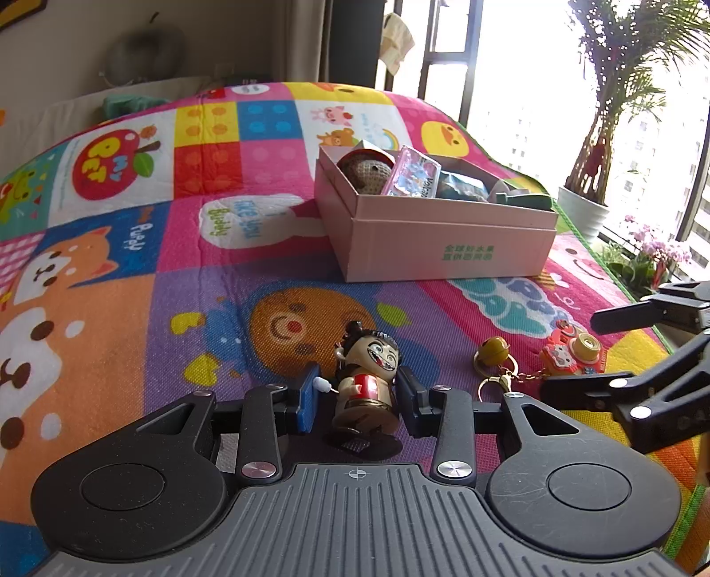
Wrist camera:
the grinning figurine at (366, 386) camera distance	5.0 inches
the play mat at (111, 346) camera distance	6.3 inches
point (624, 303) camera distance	11.0 inches
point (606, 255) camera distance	54.1 inches
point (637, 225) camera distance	42.4 inches
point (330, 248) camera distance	11.6 inches
